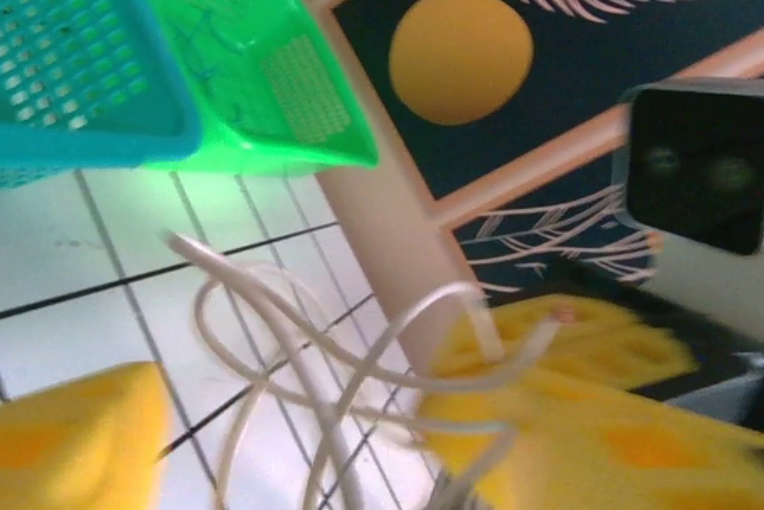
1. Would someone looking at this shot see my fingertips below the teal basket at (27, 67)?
yes
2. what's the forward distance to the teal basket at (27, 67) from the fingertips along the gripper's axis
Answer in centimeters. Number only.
24.1
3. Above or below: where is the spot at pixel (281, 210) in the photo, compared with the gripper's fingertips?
above
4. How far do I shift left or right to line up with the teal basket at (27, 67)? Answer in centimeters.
16.8 to the left
